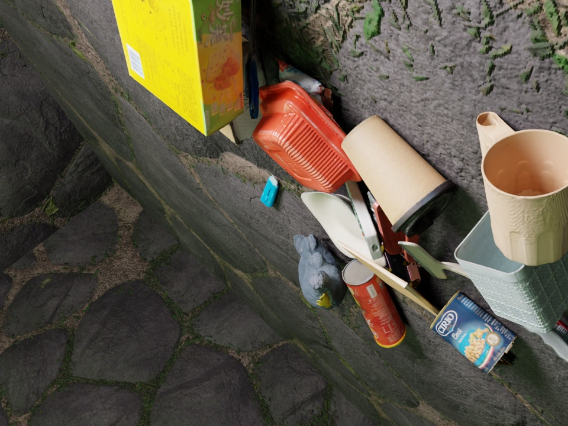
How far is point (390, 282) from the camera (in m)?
0.917
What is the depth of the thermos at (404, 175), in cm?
65.8
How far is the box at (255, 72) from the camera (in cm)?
81.8
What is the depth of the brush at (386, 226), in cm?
77.0
